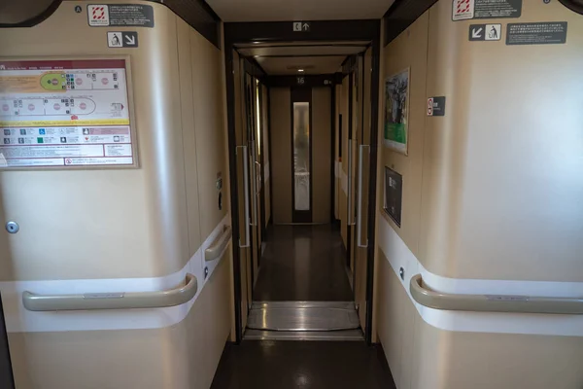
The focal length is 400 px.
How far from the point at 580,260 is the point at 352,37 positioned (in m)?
1.91

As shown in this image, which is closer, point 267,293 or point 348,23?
point 348,23

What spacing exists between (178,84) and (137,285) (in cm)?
97

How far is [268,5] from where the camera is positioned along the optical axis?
2.35 meters

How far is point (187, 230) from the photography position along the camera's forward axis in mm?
2010

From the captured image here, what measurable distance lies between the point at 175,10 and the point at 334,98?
479 cm

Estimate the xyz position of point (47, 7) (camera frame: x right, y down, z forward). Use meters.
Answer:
(-1.02, -0.78, 1.65)

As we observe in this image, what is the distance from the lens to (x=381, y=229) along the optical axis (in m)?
2.91

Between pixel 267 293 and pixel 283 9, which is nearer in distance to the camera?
pixel 283 9

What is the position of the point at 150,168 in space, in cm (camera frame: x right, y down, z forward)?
(-63, -11, 176)

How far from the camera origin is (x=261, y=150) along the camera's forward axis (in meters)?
5.61

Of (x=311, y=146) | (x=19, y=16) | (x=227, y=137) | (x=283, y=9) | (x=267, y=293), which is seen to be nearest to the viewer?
(x=19, y=16)

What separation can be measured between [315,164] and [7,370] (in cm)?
530

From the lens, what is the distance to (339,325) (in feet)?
11.5

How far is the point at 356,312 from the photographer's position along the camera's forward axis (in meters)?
3.70

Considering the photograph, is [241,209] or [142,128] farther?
[241,209]

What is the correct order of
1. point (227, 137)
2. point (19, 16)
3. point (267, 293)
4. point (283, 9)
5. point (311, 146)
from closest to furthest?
point (19, 16)
point (283, 9)
point (227, 137)
point (267, 293)
point (311, 146)

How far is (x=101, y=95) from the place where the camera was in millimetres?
1717

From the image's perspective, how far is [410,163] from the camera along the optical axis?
218 cm

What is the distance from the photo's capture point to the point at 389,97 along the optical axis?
2.67 m

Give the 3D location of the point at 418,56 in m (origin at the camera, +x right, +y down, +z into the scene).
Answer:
(0.64, -0.70, 2.00)

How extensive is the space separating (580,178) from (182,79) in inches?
73.1

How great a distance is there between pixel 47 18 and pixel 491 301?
2.25 meters
